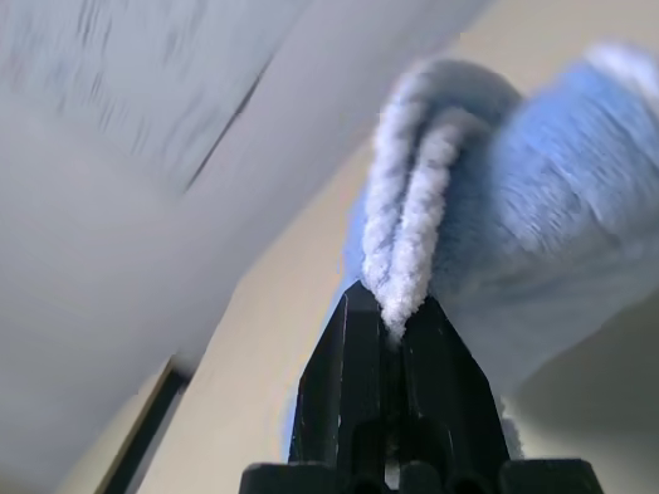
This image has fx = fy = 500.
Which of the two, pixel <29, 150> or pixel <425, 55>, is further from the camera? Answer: pixel <29, 150>
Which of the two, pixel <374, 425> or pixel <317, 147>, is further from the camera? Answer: pixel <317, 147>
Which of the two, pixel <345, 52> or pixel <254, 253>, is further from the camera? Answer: pixel <254, 253>
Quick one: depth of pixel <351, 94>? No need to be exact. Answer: 109 cm
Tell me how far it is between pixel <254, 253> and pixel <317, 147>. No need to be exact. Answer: 38 cm
